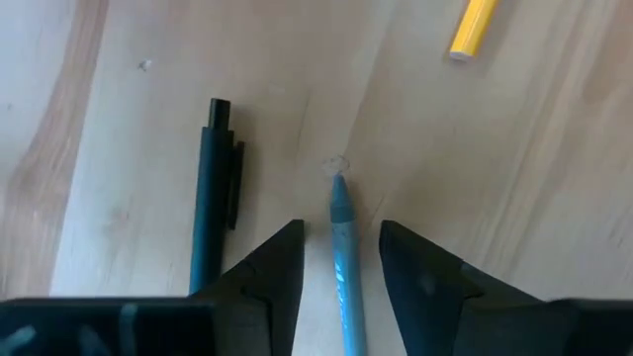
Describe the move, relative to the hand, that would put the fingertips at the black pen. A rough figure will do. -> Left by 4 cm; up by 2 cm; back by 1 cm
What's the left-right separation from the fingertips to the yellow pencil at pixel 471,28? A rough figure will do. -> Right by 3 cm
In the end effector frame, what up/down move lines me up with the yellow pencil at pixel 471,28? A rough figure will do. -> Up by 7 cm
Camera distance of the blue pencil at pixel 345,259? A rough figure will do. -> 10 cm
